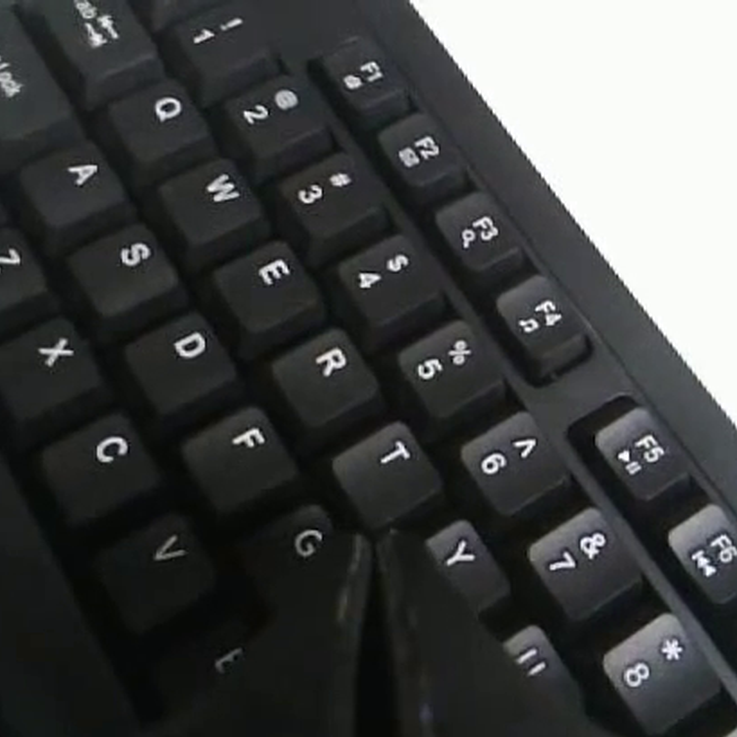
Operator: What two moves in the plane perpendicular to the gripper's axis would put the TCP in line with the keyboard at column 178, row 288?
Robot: 3.1 centimetres left; 3.9 centimetres up.
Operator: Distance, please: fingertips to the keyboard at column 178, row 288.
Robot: 6.7 centimetres.
